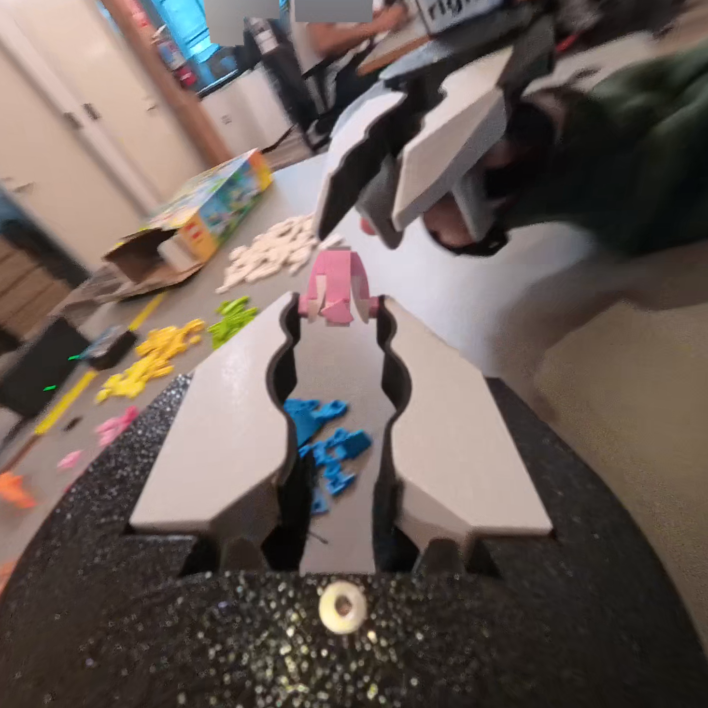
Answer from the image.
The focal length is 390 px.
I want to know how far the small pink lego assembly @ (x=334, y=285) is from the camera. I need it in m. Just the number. 0.122
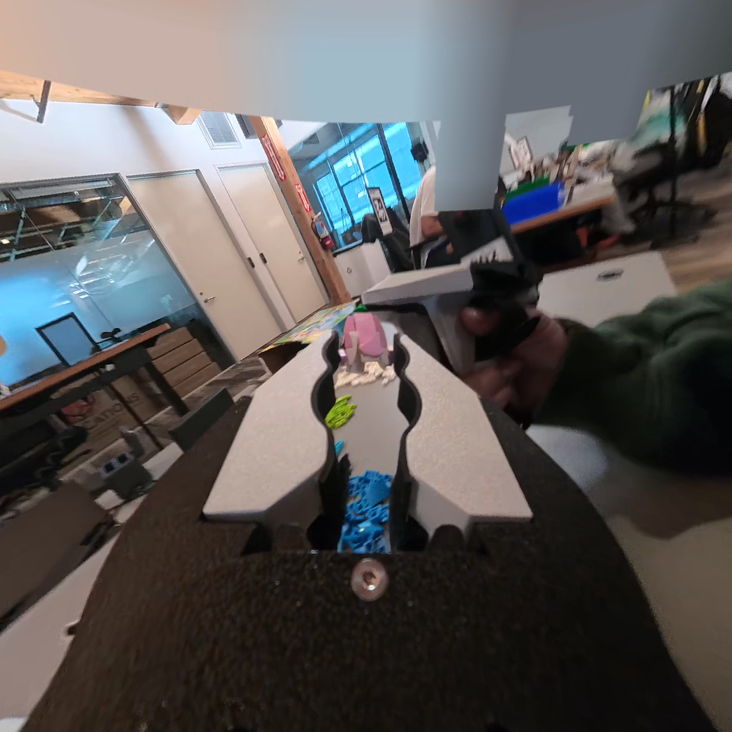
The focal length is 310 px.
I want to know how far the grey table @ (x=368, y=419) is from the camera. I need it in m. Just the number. 0.402
